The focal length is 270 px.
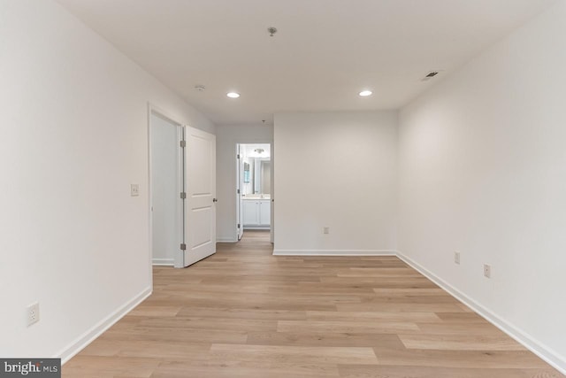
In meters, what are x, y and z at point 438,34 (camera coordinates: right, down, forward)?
(1.24, -1.23, 2.15)

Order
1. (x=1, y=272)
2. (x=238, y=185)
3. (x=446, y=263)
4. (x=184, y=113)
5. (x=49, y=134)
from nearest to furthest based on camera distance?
(x=1, y=272)
(x=49, y=134)
(x=446, y=263)
(x=184, y=113)
(x=238, y=185)

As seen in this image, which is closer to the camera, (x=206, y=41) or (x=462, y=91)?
(x=206, y=41)

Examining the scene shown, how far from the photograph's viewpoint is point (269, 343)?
1.99 m

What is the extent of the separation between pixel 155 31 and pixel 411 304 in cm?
329

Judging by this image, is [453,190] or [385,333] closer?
[385,333]

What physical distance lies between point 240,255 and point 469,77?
388 cm

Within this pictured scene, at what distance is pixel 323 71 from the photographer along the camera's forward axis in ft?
9.21

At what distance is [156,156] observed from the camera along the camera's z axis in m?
3.88

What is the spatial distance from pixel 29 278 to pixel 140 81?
1987mm

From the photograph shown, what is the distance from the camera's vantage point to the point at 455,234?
9.30 ft

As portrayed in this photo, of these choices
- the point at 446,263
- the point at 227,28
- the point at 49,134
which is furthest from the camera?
the point at 446,263

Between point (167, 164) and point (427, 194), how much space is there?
11.6ft

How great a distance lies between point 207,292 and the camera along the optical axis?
2959 millimetres

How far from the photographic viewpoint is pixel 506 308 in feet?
7.07

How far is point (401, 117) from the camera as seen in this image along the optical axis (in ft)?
13.9

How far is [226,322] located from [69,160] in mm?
1716

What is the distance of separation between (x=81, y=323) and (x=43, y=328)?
0.31 metres

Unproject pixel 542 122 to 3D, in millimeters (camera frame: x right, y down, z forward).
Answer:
(1785, -456, 1856)

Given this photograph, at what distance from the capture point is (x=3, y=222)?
1426mm

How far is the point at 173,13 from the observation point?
6.19 feet

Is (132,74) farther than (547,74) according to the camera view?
Yes

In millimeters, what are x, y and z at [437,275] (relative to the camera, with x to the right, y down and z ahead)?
(1823, 1024, 3189)
